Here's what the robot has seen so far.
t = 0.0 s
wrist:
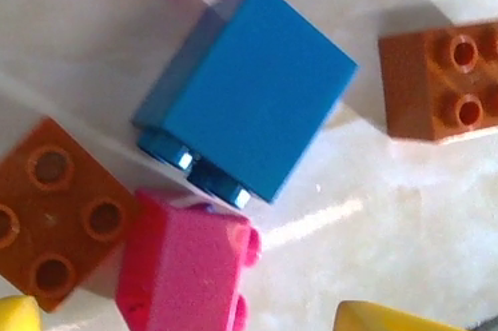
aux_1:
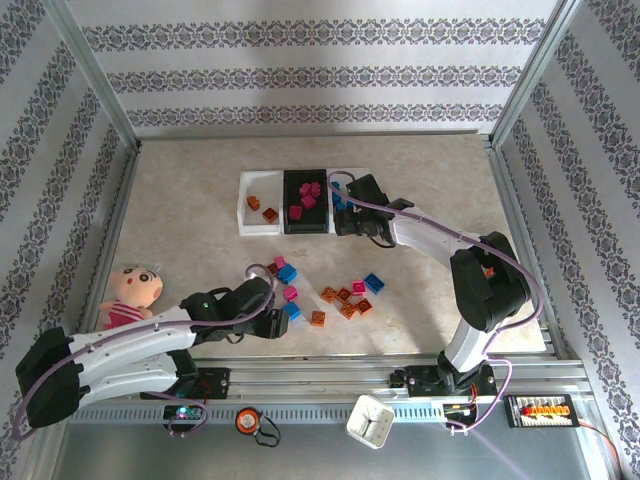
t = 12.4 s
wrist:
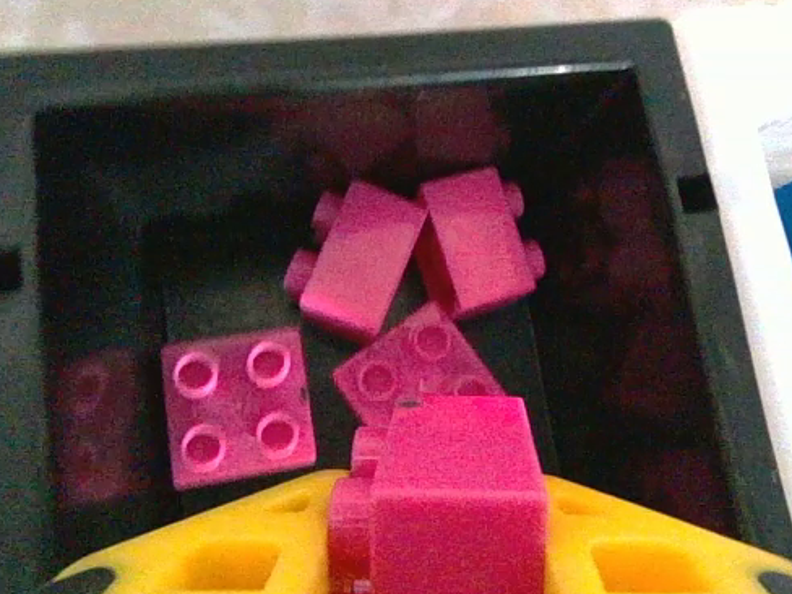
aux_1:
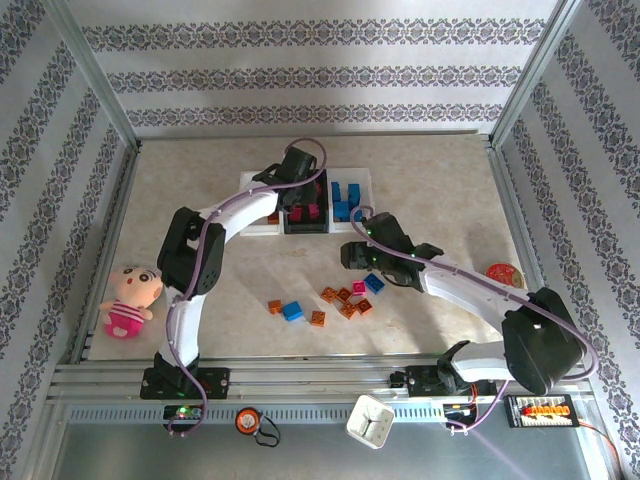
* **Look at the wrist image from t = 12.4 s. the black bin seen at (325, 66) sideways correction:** Left by 0.7 inches.
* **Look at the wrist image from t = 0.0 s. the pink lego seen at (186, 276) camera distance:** 4.4 inches.
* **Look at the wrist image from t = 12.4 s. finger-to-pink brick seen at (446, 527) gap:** 1.2 inches.
